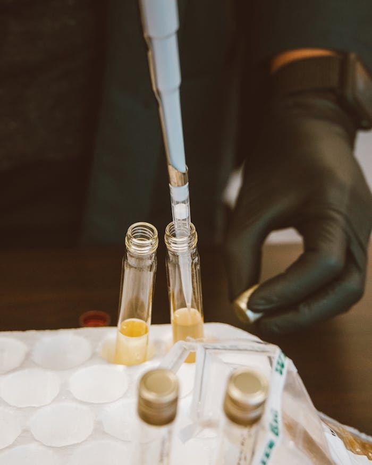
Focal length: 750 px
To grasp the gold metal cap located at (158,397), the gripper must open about 1.4cm.
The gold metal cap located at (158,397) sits 26.9cm from the camera.
